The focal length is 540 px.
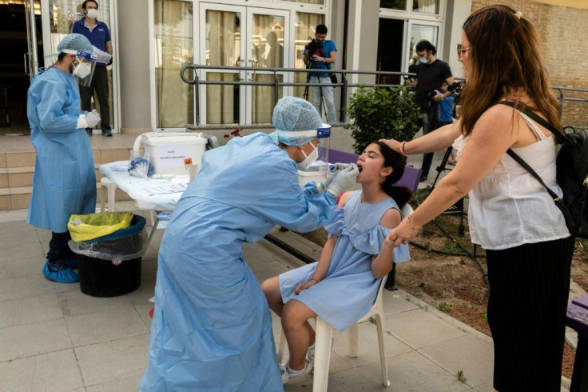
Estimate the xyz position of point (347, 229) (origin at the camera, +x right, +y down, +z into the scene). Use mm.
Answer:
(259, 159, 2602)

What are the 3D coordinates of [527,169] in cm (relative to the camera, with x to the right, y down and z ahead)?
(80, -9, 187)

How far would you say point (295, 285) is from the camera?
2.61 m

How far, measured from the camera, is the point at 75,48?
3.83 m

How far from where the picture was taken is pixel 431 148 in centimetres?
244

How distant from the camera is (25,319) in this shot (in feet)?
11.0

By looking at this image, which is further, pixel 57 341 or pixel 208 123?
pixel 208 123

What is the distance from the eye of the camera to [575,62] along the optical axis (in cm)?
1376

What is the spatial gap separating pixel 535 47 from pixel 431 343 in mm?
1929

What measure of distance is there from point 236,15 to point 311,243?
5434 mm

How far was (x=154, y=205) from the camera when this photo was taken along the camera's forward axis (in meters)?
3.24

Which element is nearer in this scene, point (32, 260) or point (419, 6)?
point (32, 260)

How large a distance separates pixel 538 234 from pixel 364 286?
0.81 meters

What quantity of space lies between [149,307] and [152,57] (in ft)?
18.5

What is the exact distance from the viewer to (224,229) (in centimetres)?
204

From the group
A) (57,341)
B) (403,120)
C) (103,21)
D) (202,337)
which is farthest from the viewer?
(103,21)

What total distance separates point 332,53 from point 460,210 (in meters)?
3.79

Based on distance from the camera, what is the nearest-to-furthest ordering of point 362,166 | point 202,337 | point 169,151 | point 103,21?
point 202,337, point 362,166, point 169,151, point 103,21

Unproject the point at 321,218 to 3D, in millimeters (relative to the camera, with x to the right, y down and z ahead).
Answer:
(119, 95, 2334)

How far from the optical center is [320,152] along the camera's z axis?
109 inches

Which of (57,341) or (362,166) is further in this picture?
(57,341)

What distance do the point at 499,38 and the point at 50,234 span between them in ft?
14.7

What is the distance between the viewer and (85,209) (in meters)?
4.04
